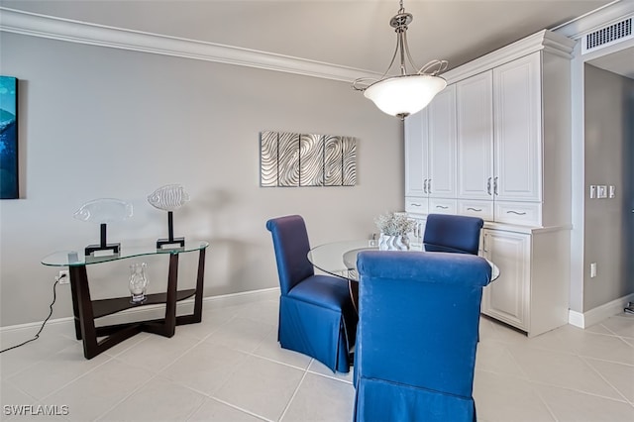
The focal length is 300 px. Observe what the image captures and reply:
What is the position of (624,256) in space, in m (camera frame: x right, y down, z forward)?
(2.87, 0.42, 2.84)

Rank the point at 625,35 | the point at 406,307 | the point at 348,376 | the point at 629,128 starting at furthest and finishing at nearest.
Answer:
1. the point at 629,128
2. the point at 625,35
3. the point at 348,376
4. the point at 406,307

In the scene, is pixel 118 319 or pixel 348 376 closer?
pixel 348 376

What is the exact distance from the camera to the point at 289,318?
2.18 meters

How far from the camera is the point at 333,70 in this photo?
330cm

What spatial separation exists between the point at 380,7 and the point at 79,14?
2.26 meters

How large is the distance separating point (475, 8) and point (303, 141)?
5.94 ft

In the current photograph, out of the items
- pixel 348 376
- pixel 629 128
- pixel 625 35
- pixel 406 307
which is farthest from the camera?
pixel 629 128

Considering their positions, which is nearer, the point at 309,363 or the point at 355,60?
the point at 309,363

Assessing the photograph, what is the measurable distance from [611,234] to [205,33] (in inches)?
157

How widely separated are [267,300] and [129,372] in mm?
1432

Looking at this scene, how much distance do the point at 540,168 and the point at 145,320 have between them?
355 cm

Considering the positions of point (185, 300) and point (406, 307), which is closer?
point (406, 307)

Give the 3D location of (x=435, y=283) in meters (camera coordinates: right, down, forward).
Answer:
(0.45, 0.28, 1.17)

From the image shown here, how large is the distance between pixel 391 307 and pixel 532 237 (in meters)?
1.75

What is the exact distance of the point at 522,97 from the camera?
2471 millimetres

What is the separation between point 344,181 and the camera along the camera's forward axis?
136 inches

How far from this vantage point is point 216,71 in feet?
9.57

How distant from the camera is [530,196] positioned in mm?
2443

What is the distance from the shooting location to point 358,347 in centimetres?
150

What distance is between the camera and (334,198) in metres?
3.44

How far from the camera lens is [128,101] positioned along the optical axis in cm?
264

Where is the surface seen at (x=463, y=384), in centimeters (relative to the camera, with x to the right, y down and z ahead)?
(60, 71, 124)
